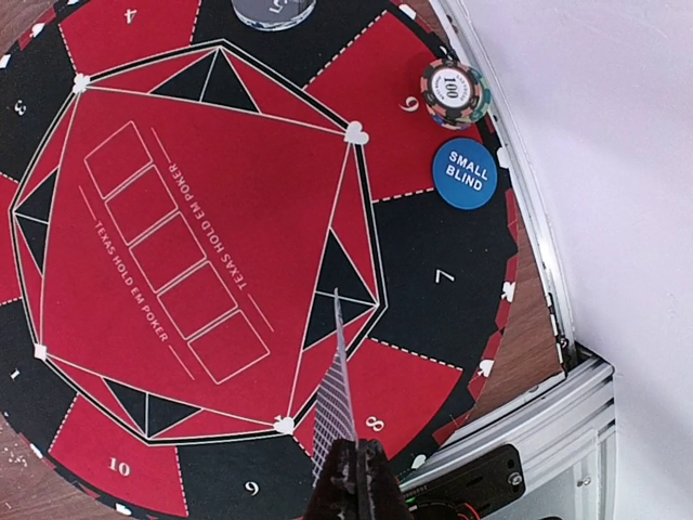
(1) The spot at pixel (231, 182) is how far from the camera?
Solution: Looks like 22.1 centimeters.
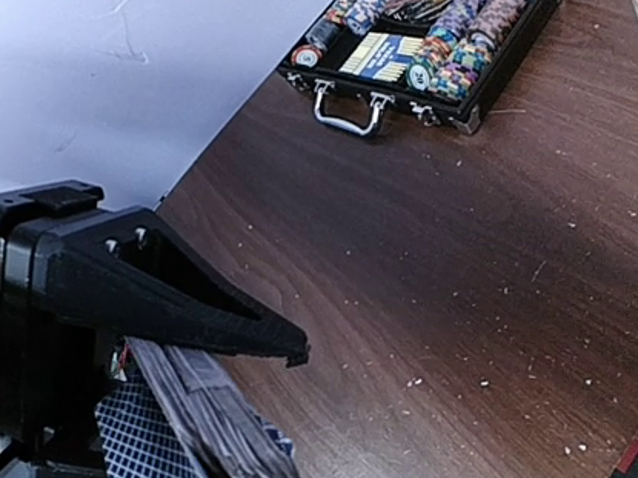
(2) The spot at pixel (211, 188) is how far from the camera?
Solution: Looks like 64.9 centimeters.
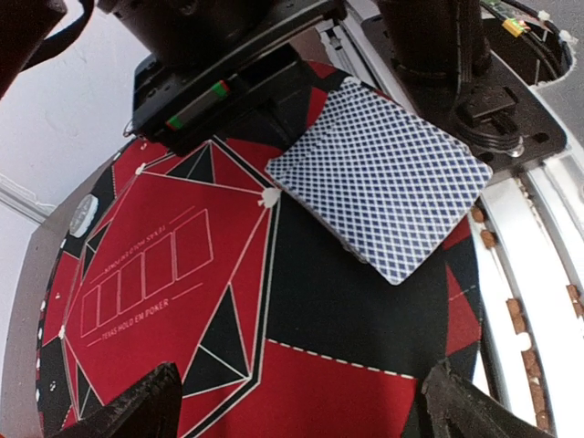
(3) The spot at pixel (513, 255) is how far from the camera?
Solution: Looks like 11.4 centimeters.
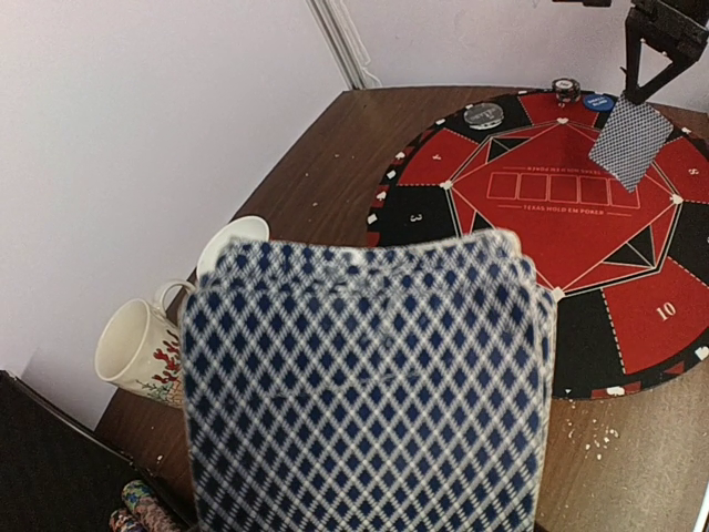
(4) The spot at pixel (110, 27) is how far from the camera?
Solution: Looks like 35.8 centimeters.
